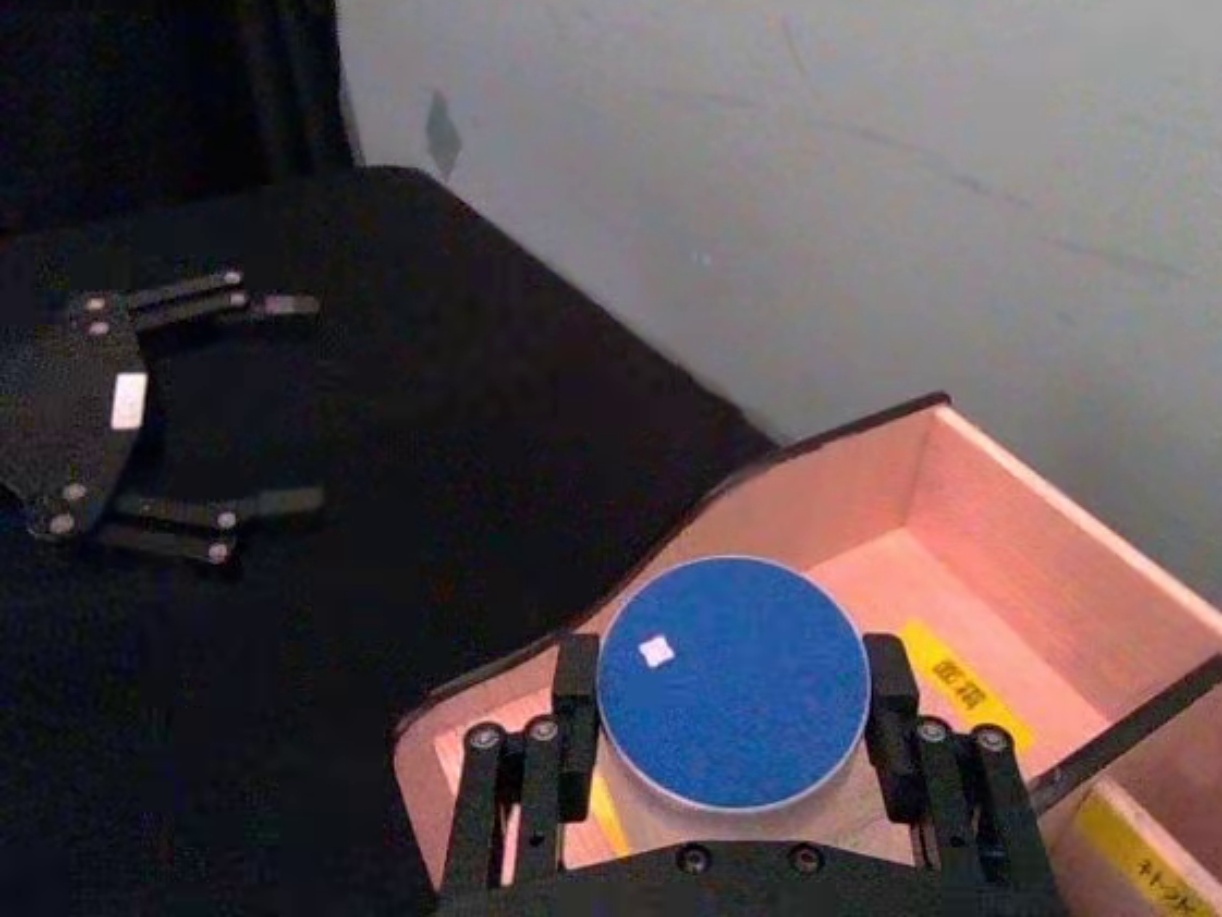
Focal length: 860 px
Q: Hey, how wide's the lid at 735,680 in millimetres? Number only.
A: 46
